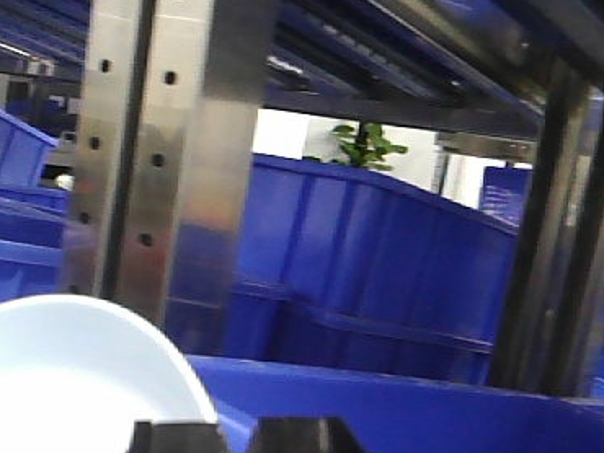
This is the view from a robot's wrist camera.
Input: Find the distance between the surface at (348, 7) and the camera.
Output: 88.5cm
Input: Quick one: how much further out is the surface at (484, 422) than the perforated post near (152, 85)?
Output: 16.2cm
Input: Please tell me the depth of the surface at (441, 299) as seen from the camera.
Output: 104.6cm
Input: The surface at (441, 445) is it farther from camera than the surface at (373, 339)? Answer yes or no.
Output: No
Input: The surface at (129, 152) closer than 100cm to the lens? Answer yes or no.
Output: Yes
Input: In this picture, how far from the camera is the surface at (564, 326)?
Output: 98.6cm
